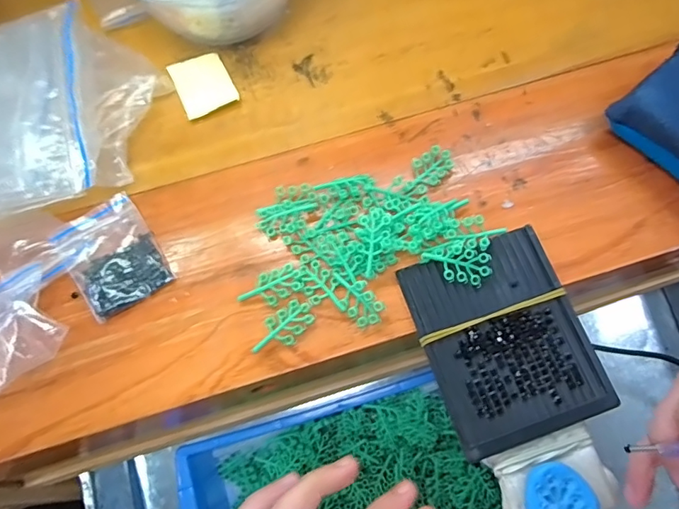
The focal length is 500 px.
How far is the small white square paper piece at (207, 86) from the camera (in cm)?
34.1
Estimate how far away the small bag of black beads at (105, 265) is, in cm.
29.2
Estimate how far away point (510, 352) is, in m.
0.264
